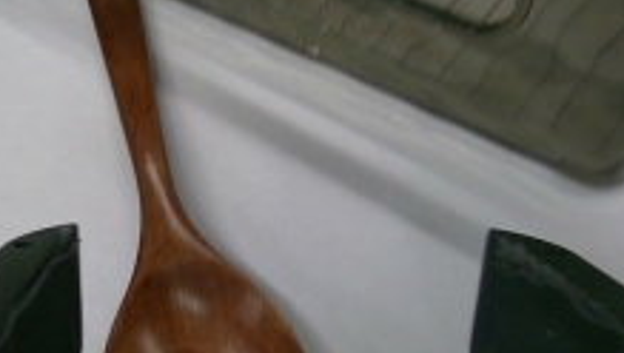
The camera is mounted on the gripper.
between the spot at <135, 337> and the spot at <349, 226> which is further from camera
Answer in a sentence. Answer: Given the spot at <135, 337> and the spot at <349, 226>, the farther one from the lens is the spot at <349, 226>.
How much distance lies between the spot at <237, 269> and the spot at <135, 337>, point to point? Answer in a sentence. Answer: The distance from the spot at <237, 269> to the spot at <135, 337> is 3.2 cm.
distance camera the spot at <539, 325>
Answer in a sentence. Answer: The distance from the camera to the spot at <539, 325> is 8.5 cm.
